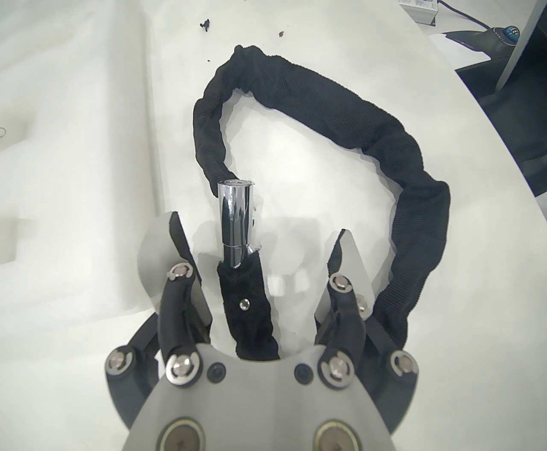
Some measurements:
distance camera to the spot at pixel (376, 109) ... 13 centimeters
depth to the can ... not visible
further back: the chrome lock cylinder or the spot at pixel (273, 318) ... the spot at pixel (273, 318)
